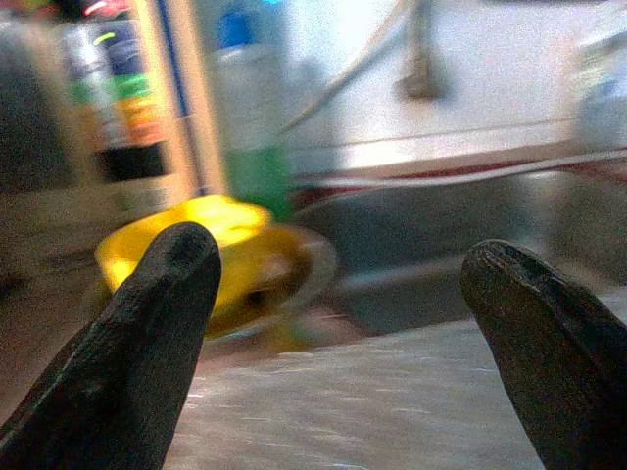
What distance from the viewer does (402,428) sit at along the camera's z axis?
166 millimetres

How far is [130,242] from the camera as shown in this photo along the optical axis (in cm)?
27.9

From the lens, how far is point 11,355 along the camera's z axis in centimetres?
25.9

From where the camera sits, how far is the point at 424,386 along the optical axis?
18.4 centimetres

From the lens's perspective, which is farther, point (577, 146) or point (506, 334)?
point (577, 146)

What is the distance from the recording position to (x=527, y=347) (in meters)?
0.08

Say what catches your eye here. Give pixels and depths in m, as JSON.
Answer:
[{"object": "green bottle", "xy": [253, 127], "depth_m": 0.376}]

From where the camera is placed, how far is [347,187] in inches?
20.80

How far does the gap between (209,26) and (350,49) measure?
0.24 meters

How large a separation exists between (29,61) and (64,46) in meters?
0.04

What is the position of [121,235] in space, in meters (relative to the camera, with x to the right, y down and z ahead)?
(-0.137, 0.002, 0.276)

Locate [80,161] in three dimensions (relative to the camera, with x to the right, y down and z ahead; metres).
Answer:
(-0.204, -0.062, 0.339)

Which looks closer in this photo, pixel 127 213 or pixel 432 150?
pixel 127 213

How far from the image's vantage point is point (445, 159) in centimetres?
61.5

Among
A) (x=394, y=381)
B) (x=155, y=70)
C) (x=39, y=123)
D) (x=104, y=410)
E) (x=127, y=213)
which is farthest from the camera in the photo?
(x=127, y=213)

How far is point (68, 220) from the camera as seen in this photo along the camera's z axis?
13.33 inches

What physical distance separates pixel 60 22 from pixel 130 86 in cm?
6.7

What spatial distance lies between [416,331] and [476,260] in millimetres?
129
